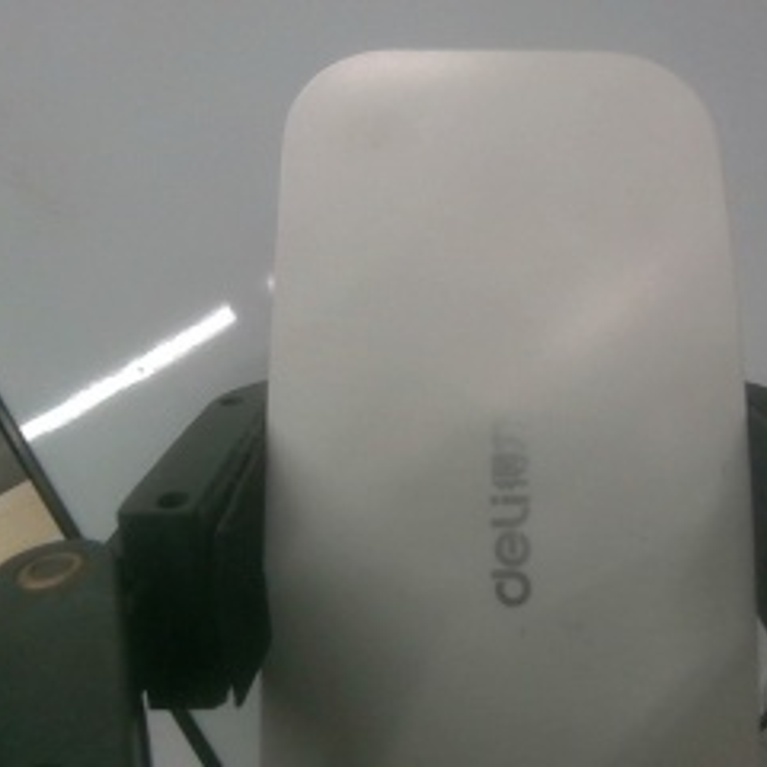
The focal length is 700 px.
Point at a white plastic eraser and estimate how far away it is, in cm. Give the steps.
Position in the image: (509, 503)
Edges: (270, 409), (743, 409)
Size in the image = 743 − 270 = 473 px
Actual size ≈ 6.1 cm
Depth = focal length × actual size ÷ size in the image = 700 × 6.1 ÷ 473 = 9.0 cm
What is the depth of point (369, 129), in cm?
9.5
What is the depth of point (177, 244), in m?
0.16
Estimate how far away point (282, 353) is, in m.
0.09
